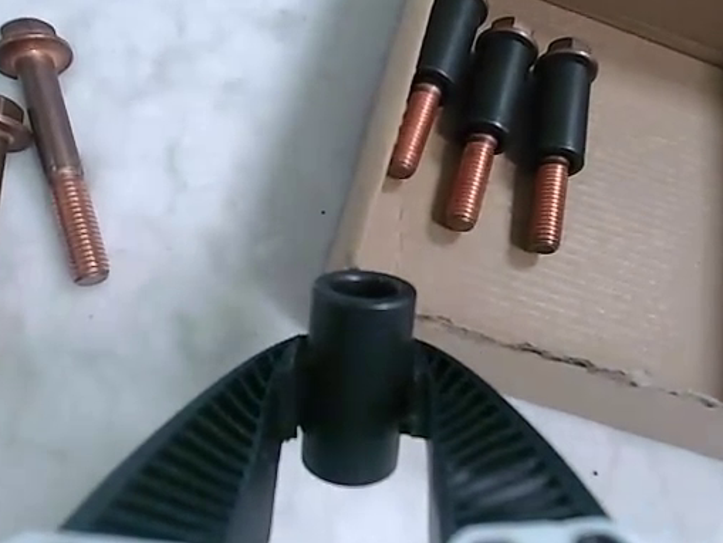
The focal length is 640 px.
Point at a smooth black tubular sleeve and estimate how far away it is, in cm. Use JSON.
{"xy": [361, 327], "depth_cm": 11.4}
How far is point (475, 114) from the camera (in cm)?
19.5
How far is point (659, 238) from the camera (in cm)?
21.1
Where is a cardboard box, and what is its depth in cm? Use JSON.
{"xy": [678, 218], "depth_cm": 21.5}
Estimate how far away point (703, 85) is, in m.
0.239
